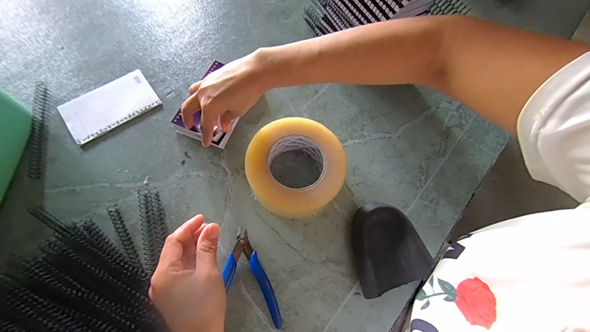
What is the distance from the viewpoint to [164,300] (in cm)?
23.4

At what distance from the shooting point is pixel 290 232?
1.163ft

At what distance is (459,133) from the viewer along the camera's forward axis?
0.430m

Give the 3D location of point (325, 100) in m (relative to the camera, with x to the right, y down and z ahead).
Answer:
(0.052, -0.110, 0.434)

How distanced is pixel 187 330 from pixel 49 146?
1.145ft

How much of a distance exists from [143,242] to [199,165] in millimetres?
123

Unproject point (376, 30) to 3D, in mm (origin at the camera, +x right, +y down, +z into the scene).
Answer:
(81, -136, 259)

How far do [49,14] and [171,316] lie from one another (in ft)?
1.921

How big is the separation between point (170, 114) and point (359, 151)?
0.992 feet

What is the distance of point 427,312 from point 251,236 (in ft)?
0.719

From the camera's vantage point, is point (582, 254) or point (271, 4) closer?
point (582, 254)

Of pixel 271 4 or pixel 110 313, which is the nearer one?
pixel 110 313

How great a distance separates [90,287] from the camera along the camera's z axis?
0.971 ft

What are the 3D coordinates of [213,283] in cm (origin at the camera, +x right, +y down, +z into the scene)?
(-7.8, 11.3, 24.8)

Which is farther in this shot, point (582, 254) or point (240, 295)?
point (240, 295)

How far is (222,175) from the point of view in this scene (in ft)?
1.236

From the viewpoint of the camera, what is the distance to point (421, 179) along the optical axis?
1.307ft

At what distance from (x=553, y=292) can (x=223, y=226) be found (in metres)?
0.327

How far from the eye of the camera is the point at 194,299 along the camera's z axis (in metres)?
0.234

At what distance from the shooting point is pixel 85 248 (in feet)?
1.062

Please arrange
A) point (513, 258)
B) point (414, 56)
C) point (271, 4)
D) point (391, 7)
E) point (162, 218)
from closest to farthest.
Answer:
point (513, 258) → point (414, 56) → point (391, 7) → point (162, 218) → point (271, 4)

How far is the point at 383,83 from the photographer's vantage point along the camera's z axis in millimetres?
300

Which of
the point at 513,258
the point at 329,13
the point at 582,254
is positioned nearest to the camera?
the point at 582,254
